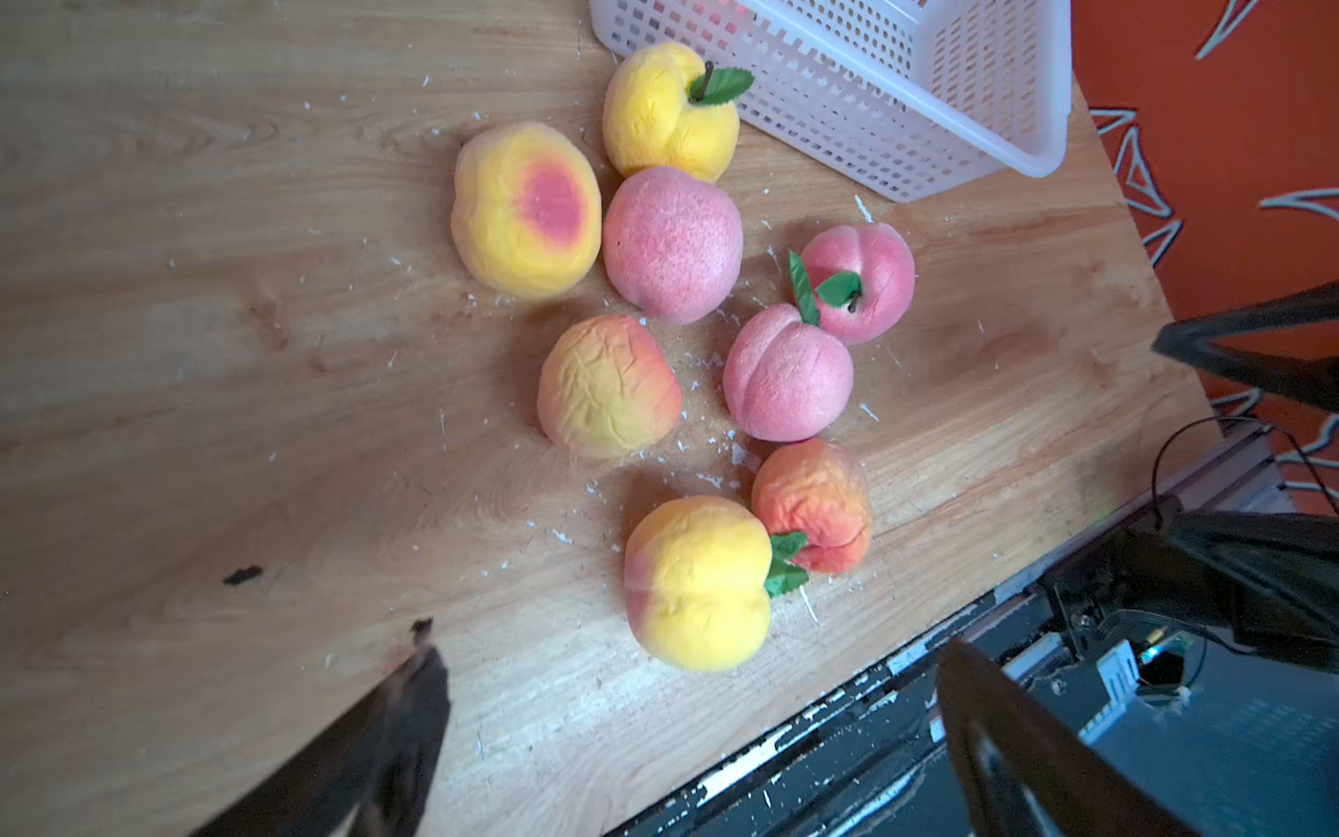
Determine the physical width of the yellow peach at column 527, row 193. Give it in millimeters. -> ~69 mm
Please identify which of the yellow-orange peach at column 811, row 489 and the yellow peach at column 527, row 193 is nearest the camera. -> the yellow peach
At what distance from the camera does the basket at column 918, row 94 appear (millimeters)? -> ~266 mm
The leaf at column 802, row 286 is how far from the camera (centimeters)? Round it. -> ~26 cm
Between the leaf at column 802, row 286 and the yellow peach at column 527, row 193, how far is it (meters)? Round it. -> ~0.15 m
